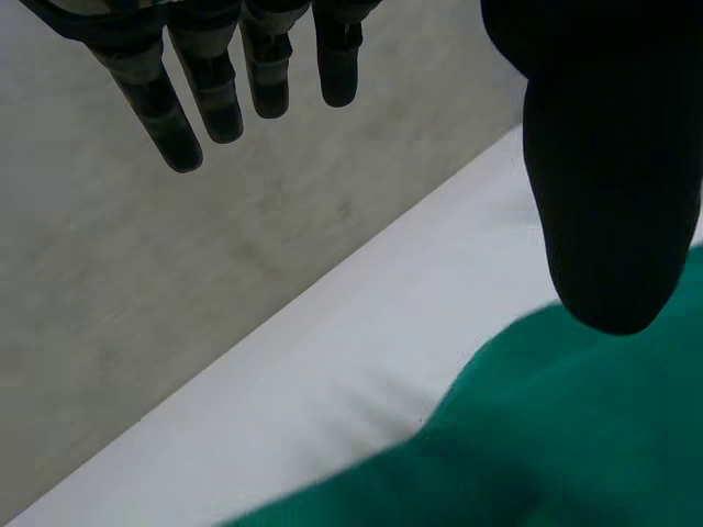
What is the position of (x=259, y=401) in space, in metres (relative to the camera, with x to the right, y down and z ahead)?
(-0.092, 0.134, 0.429)

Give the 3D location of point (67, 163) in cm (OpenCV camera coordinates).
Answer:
(-37.1, -13.6, 55.6)

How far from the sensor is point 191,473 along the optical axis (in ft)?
1.24

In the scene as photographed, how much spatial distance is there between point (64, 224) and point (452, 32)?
2.430 ft

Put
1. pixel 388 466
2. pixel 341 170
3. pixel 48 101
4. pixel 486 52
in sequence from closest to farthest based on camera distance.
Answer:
pixel 388 466 → pixel 48 101 → pixel 341 170 → pixel 486 52

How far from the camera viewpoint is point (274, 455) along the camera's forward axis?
0.33 m

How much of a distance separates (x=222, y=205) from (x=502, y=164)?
1.479 ft

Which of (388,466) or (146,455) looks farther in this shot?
(146,455)

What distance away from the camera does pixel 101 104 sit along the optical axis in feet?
1.87

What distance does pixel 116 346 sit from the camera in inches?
23.07

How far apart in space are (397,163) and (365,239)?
6.08 inches

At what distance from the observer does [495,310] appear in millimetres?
336

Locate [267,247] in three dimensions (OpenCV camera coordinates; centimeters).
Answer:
(-13.3, -3.1, 67.7)

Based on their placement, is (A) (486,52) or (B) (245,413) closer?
(B) (245,413)

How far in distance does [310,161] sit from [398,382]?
0.47 m

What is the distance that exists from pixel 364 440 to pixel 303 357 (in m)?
0.19

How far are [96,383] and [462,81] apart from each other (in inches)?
31.86

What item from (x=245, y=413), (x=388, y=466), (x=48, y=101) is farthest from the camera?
(x=48, y=101)

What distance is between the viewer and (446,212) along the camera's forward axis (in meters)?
0.64

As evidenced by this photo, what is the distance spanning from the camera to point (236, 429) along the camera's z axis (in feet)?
1.33

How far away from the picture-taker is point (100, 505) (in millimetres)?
426

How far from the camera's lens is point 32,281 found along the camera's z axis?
1.779ft

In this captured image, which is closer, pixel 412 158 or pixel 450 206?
pixel 450 206
